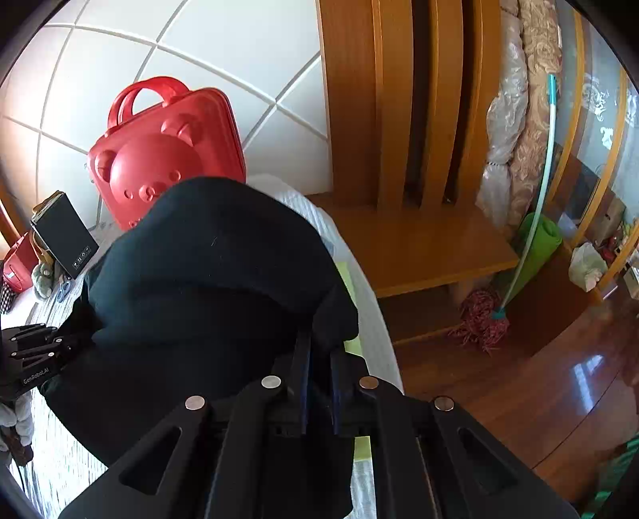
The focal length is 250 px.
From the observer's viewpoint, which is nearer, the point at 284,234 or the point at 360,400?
the point at 360,400

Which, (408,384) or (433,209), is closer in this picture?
(433,209)

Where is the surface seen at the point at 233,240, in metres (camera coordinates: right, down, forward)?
(-0.045, -0.015, 0.127)

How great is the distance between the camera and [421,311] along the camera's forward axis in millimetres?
1004

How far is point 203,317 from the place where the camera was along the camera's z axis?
12.5 centimetres

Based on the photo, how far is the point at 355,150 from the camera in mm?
540

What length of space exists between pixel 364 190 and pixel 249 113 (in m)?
0.372

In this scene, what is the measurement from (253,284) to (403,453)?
0.343 ft

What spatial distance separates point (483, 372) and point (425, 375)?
0.976 ft

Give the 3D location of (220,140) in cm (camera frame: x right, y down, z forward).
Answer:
(-13.8, -18.3, 29.8)

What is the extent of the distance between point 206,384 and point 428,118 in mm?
671

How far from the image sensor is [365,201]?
66.7 cm

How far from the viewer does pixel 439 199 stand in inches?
25.91

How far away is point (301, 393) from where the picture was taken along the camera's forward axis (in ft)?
0.234

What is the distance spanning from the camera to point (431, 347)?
963 mm

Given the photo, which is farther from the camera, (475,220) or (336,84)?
(475,220)

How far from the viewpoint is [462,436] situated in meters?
0.049

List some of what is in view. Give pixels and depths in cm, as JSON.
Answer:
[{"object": "mop", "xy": [483, 319], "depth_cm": 90.6}, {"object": "black garment", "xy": [215, 272], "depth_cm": 12.9}, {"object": "wooden bedside bench", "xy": [423, 248], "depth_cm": 60.2}]
